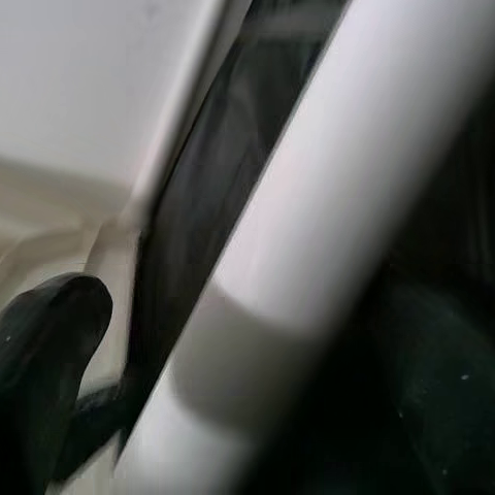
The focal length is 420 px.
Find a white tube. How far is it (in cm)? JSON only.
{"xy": [403, 71], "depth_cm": 7.5}
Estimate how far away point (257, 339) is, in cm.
8.3
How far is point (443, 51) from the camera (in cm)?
7.2
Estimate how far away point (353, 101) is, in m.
0.08
